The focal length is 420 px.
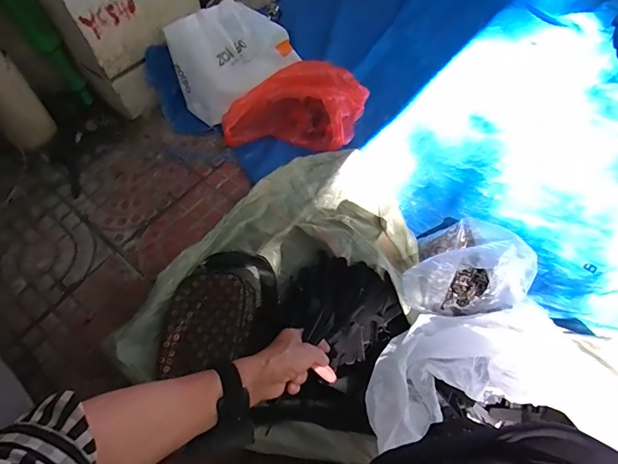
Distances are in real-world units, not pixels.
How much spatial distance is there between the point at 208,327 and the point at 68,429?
0.42m

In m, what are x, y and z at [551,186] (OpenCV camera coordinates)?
(0.534, -0.099, 0.917)

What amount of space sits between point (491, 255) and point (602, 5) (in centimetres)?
98.0

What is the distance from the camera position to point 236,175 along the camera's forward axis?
3.155 feet

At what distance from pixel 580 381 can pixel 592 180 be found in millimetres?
560

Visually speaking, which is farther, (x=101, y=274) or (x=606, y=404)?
(x=101, y=274)

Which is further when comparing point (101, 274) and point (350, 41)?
point (350, 41)

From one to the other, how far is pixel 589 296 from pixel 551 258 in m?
0.10

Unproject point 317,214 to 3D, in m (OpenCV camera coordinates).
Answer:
(0.018, -0.037, 0.901)

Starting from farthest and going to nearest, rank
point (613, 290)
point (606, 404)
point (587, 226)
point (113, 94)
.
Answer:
1. point (113, 94)
2. point (587, 226)
3. point (613, 290)
4. point (606, 404)

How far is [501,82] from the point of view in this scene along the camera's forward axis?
108.6 centimetres

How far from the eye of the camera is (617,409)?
20.30 inches

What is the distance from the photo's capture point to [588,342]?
660mm

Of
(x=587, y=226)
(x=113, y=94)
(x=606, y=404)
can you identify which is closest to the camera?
(x=606, y=404)

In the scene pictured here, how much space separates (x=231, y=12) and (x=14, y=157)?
62.5 centimetres

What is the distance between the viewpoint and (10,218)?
0.93m

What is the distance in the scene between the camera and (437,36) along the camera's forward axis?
45.52 inches

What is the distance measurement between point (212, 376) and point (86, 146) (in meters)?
0.82

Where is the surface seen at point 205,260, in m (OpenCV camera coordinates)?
(-0.197, 0.055, 0.794)

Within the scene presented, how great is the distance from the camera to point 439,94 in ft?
3.52

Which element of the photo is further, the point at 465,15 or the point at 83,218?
the point at 465,15

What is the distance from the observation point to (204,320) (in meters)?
0.73

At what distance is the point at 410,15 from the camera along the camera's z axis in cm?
119.4
